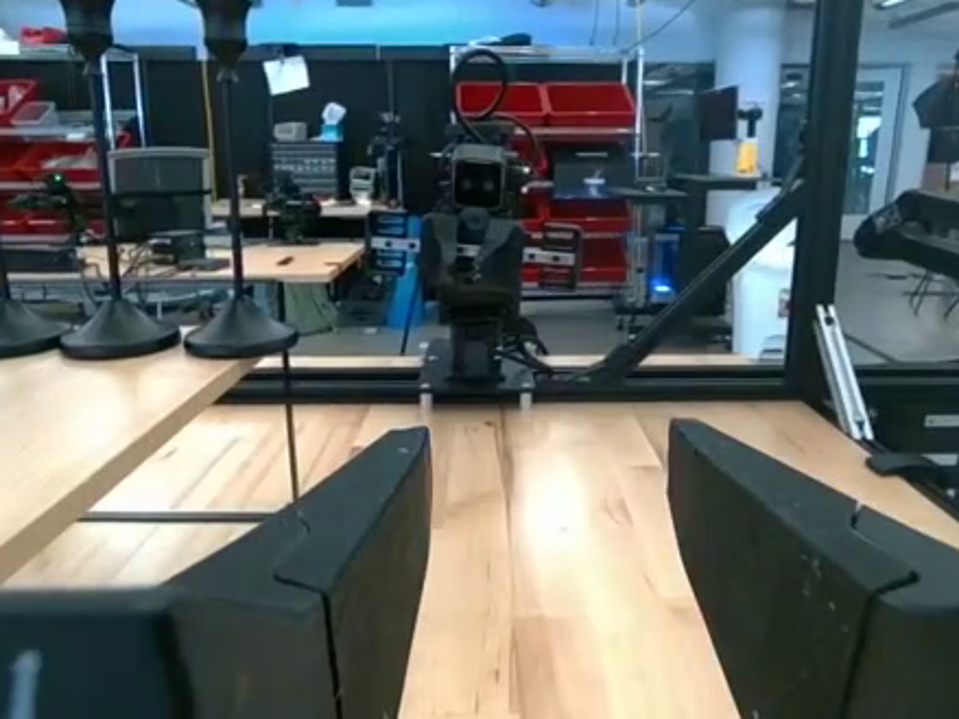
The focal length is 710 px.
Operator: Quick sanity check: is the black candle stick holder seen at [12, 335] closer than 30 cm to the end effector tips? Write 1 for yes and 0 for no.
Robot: 0
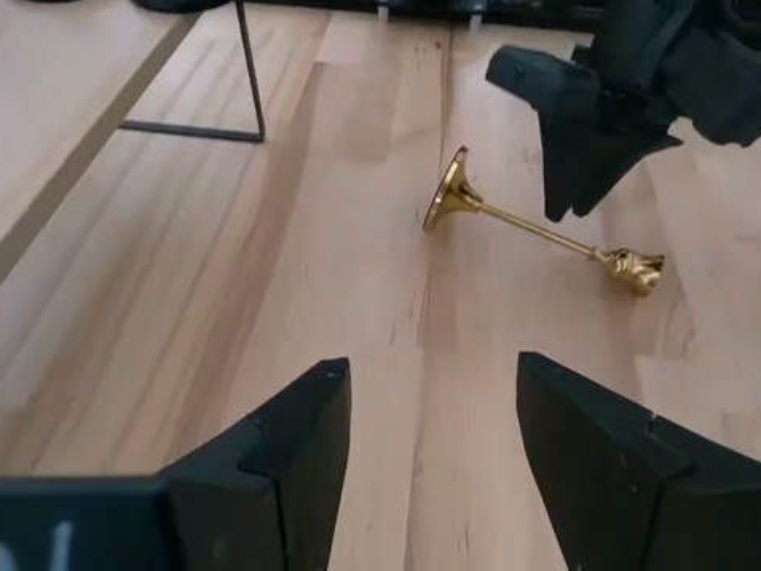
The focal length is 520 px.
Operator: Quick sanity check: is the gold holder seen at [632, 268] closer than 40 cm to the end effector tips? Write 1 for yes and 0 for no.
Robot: 1
